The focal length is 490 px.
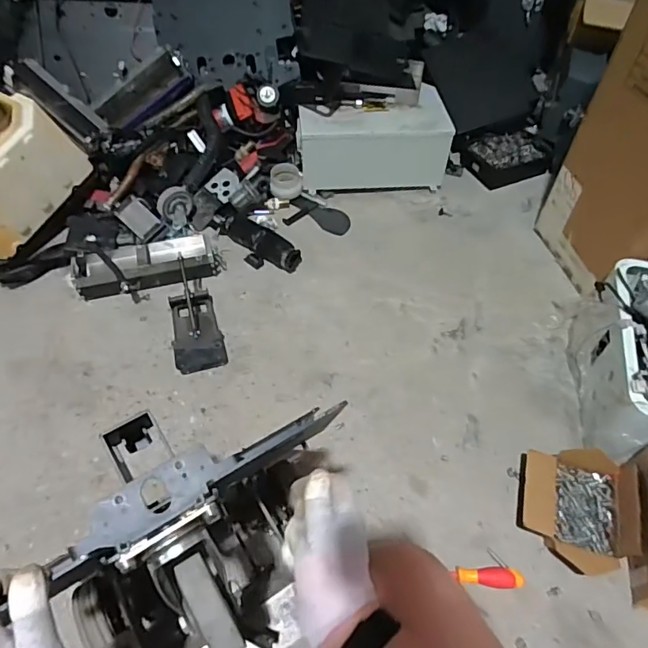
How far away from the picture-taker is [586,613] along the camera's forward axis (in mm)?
825

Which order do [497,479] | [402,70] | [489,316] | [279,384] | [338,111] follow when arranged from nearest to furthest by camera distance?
1. [497,479]
2. [279,384]
3. [489,316]
4. [338,111]
5. [402,70]

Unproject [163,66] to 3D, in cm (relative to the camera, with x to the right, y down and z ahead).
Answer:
(-46.3, -74.2, 141.6)

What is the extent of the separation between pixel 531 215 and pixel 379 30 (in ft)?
2.41

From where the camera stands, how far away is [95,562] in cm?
39.6

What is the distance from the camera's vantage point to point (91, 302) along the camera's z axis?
122.8cm

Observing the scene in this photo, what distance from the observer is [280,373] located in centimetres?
113.0

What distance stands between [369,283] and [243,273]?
332 mm

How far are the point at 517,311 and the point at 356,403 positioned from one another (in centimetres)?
49.0

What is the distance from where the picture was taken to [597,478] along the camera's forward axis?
3.032 feet

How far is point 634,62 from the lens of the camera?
0.94 meters

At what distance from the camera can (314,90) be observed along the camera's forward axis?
1.40m

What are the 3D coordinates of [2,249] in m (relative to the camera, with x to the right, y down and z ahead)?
(-0.830, -0.193, 1.266)

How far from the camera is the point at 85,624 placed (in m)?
0.69

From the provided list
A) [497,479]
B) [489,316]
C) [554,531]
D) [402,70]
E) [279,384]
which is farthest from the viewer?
[402,70]

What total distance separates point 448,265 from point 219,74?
91.4 centimetres

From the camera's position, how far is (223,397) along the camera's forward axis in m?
1.08

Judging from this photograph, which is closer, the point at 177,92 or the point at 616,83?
the point at 616,83

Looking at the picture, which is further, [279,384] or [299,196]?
[299,196]

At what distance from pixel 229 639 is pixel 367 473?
0.57 meters

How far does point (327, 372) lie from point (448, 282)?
0.43 meters

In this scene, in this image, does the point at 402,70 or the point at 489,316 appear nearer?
the point at 489,316

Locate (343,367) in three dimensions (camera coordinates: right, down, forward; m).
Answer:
(0.045, 0.100, 1.131)
